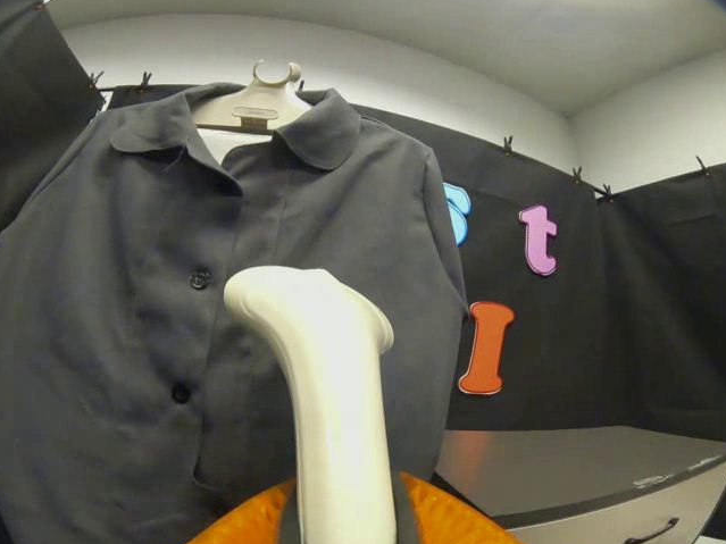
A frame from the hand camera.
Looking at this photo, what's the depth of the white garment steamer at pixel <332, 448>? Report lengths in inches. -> About 4.3 inches
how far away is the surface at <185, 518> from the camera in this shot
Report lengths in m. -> About 0.190 metres
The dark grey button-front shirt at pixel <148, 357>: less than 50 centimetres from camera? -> Yes
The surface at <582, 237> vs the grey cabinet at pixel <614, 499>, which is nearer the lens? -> The grey cabinet at pixel <614, 499>
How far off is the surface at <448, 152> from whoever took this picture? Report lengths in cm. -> About 121.7 centimetres
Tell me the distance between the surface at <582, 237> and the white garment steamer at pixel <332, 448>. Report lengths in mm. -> About 1493 millimetres
